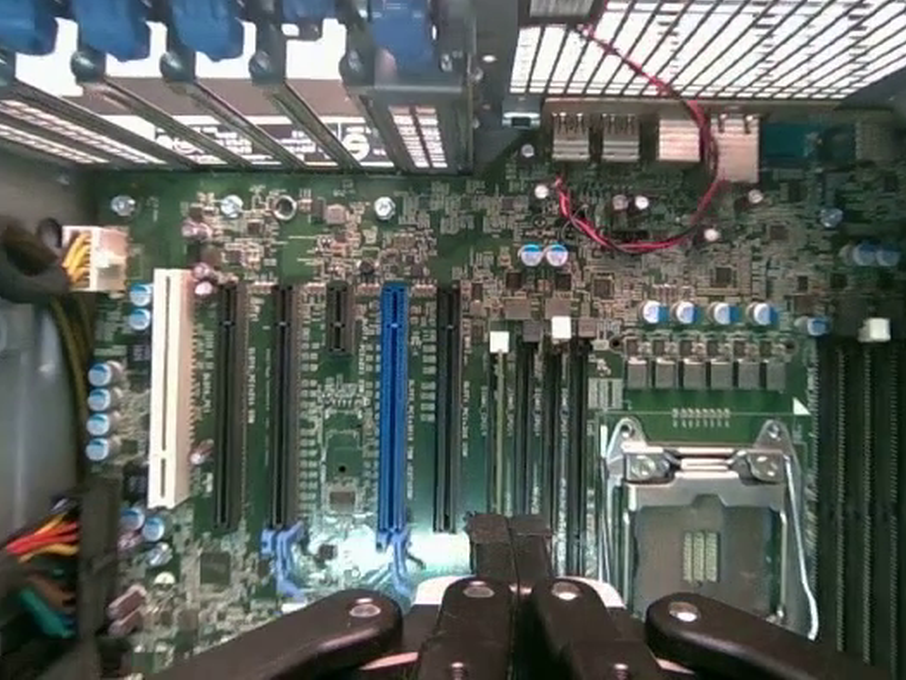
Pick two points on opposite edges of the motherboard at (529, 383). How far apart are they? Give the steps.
Physical size: about 27.2 cm
Opposite edges: (94, 409), (820, 367)
Apparent size = sqrt((820 - 94)^2 + (409 - 367)^2) = 727 px
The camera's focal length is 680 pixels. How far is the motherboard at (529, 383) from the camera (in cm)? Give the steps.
Depth = focal length * physical size / apparent size = 680 * 27.2 / 727 = 25.4 cm
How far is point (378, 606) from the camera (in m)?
0.089
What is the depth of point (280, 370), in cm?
24.9
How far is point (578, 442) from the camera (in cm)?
25.4
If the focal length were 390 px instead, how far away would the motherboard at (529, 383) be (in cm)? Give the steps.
Depth = focal length * physical size / apparent size = 390 * 27.2 / 727 = 14.6 cm
